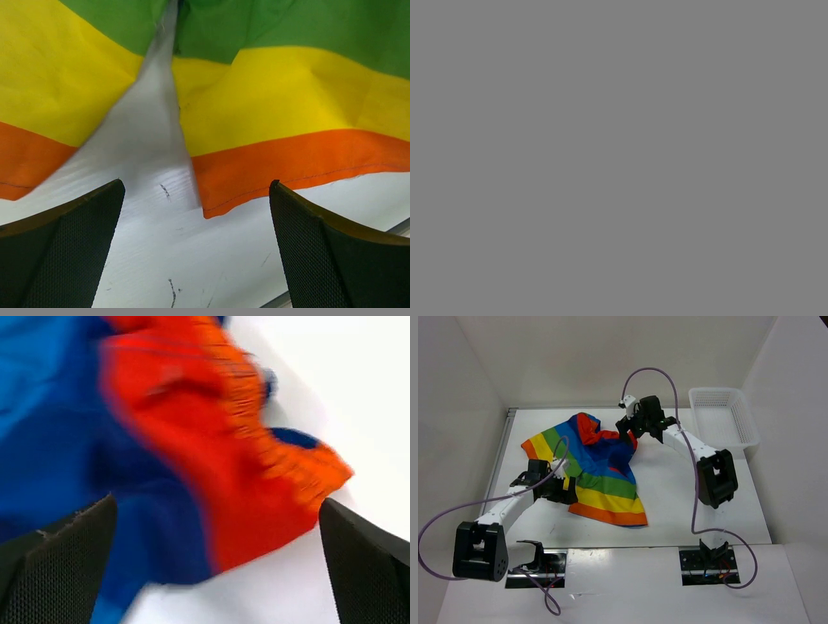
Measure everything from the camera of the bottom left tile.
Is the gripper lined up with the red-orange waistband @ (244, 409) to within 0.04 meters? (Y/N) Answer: Y
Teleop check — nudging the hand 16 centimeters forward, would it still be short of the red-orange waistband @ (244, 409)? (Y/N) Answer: N
